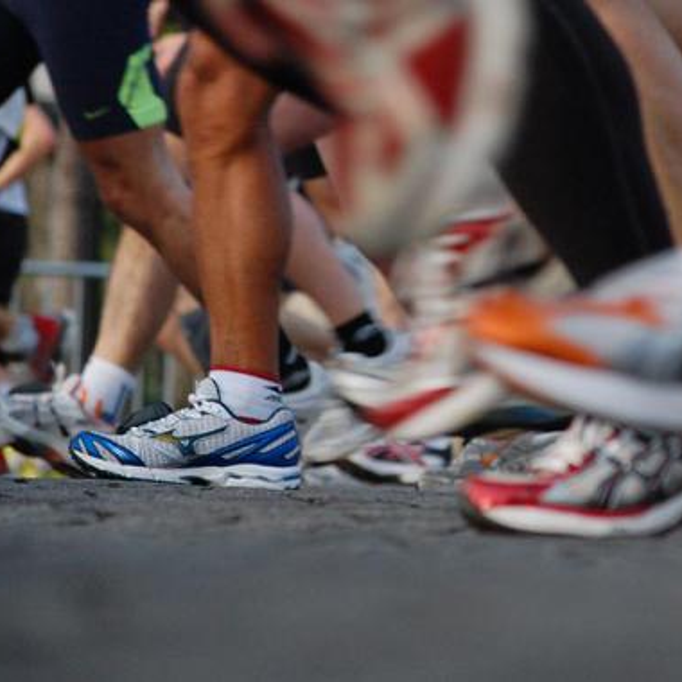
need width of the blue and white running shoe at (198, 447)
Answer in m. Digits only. 0.11
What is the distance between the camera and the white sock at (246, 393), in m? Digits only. 3.00
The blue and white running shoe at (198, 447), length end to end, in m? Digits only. 0.26
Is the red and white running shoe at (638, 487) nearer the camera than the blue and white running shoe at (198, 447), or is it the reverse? red and white running shoe
